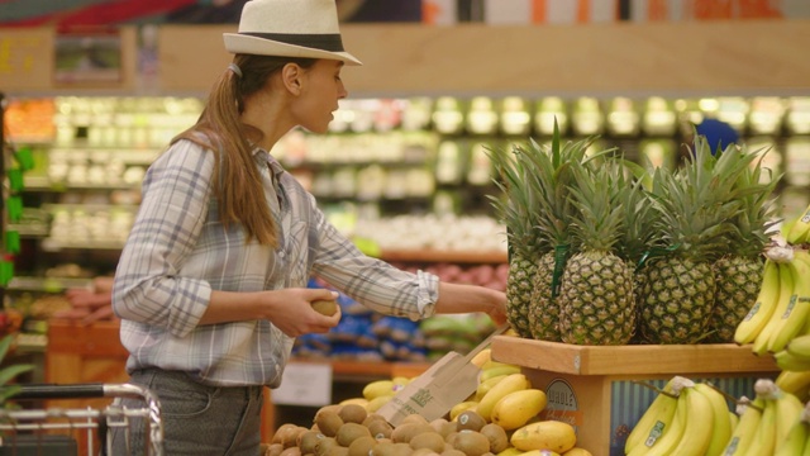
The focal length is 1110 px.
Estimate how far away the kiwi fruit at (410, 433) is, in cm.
293.8
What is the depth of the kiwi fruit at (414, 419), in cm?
304.3
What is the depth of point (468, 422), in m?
3.012
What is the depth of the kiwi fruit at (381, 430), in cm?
308.0
